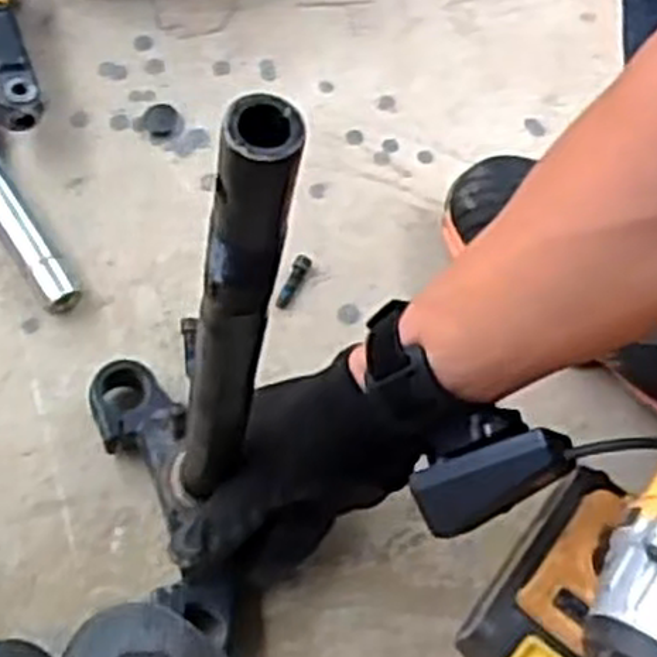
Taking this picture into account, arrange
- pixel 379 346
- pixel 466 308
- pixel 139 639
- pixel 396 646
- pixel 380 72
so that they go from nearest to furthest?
1. pixel 139 639
2. pixel 466 308
3. pixel 379 346
4. pixel 396 646
5. pixel 380 72

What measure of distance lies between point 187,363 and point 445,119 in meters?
0.25

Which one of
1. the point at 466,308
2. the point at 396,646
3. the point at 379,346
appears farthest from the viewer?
the point at 396,646

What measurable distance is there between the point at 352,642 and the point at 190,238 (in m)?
0.27

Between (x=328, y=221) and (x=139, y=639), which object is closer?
(x=139, y=639)

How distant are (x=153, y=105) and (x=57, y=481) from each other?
267 mm

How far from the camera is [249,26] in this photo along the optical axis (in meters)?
0.73

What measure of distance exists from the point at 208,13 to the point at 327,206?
7.26 inches

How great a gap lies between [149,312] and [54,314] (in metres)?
0.06

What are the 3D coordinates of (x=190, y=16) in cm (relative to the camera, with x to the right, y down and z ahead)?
(-10.3, -23.1, 73.0)

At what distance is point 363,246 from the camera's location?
2.187 feet

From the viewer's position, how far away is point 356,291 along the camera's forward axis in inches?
25.76

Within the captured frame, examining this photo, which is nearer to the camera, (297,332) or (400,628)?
(400,628)

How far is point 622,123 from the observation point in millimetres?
356

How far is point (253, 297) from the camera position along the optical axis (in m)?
0.33

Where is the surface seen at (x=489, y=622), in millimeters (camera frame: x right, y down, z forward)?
(79, 145, 524)

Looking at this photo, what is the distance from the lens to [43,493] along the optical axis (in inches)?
23.39

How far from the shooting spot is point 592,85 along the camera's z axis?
28.45 inches

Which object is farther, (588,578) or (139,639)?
(588,578)

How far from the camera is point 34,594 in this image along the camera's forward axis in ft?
1.89

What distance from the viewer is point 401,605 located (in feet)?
1.91

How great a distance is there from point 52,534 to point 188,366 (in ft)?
0.41

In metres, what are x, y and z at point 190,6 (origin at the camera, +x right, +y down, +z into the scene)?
(-0.103, -0.240, 0.734)
